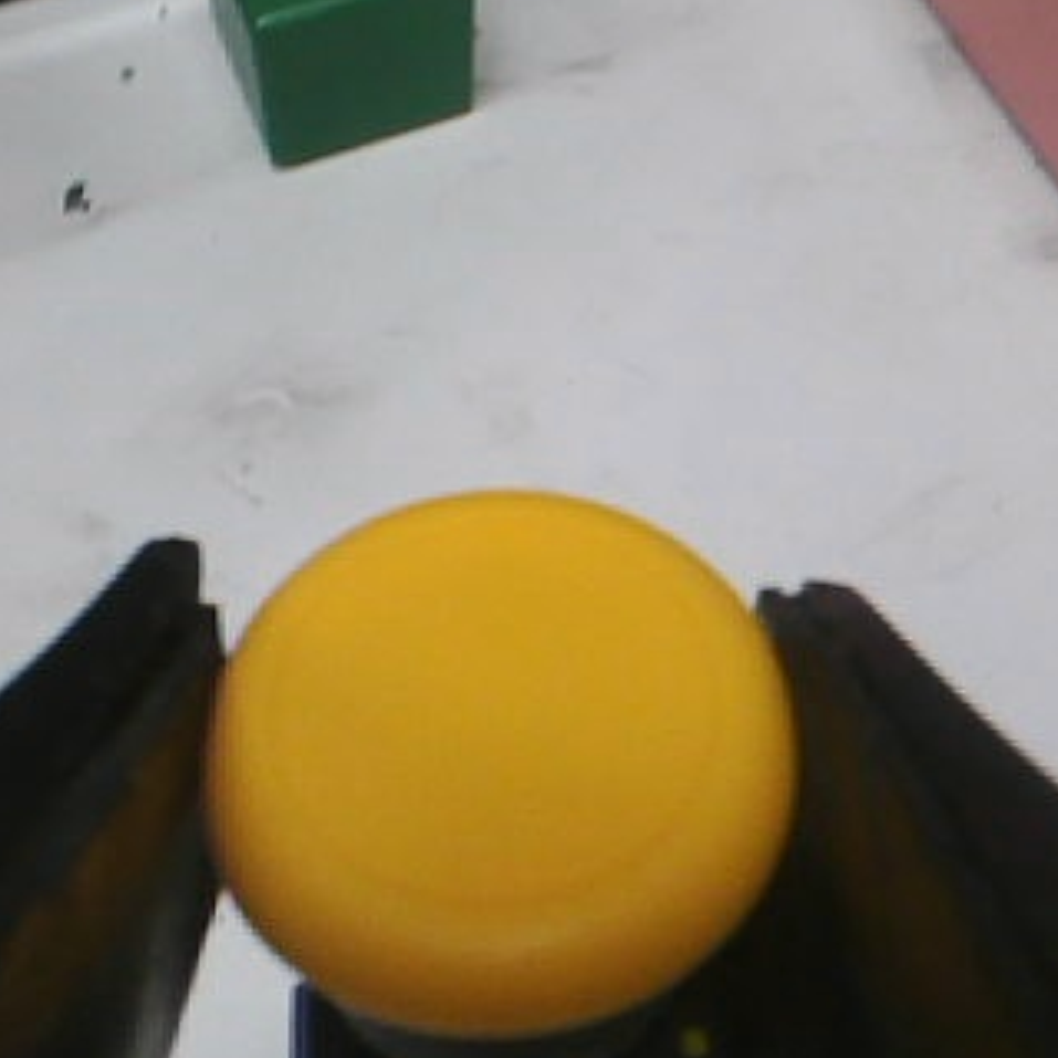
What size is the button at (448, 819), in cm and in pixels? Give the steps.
True span: about 3.7 cm
Endpoints: (301, 973), (702, 558)
Apparent span = sqrt((702 - 301)^2 + (973 - 558)^2) = 577 px
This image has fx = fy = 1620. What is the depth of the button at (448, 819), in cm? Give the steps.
Depth = focal length * true span / apparent span = 1620 * 3.7 / 577 = 10.4 cm
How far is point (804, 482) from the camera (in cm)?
33.2
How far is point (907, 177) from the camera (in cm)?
37.2
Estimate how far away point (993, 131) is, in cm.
37.8
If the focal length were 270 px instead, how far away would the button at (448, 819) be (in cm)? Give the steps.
Depth = focal length * true span / apparent span = 270 * 3.7 / 577 = 1.7 cm
